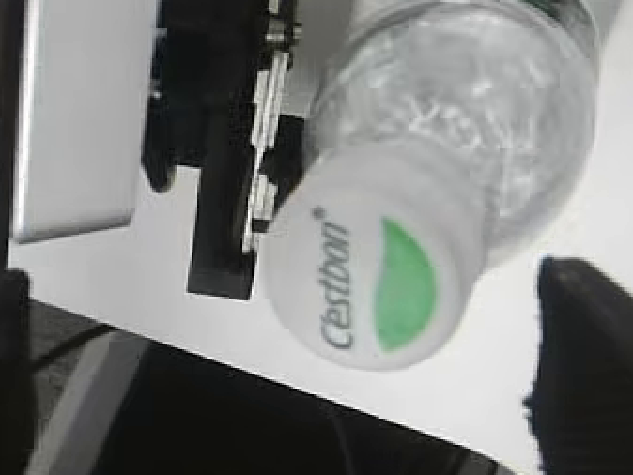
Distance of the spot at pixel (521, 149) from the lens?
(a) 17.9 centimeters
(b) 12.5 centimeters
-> (a) 17.9 centimeters
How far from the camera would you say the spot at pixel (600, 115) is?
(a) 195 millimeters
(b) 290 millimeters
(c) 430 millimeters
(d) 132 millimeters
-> (b) 290 millimeters
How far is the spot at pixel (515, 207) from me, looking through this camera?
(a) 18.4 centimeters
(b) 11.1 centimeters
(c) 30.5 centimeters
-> (a) 18.4 centimeters
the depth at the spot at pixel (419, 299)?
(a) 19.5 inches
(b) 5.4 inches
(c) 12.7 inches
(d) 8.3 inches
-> (b) 5.4 inches
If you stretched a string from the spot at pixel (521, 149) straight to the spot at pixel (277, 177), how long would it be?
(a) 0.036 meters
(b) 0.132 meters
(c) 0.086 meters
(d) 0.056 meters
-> (c) 0.086 meters
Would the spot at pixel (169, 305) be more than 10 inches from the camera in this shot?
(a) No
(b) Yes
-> (b) Yes
